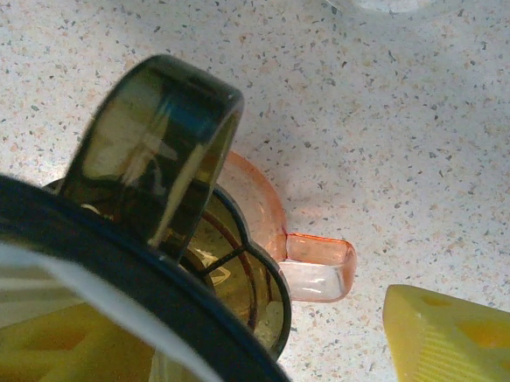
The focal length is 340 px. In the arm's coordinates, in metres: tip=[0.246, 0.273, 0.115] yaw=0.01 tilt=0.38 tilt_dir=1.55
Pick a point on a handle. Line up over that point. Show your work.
Handle: pixel (318, 267)
Going straight down, the gripper lands at: (270, 284)
Offset right in the image ≈ 0.018 m
Offset up in the image ≈ -0.002 m
Image right, in the arm's axes = (cos(yaw), sin(yaw)) = (cos(0.01), sin(0.01)) = (1.000, 0.010)
Image up, in the arm's axes = (-sin(yaw), cos(yaw)) = (-0.010, 1.000)
Move = offset right × image right + offset up × image up = 0.018 × (1.000, 0.010) + (-0.002) × (-0.010, 1.000) = (0.018, -0.002) m
Goal = tip + move = (0.246, 0.273) + (0.018, -0.002) = (0.264, 0.271) m
Distance to move = √(0.018² + (-0.002)²) = 0.018 m
Lined up before moving (within 0.02 m)? 0.018 < 0.02, so yes
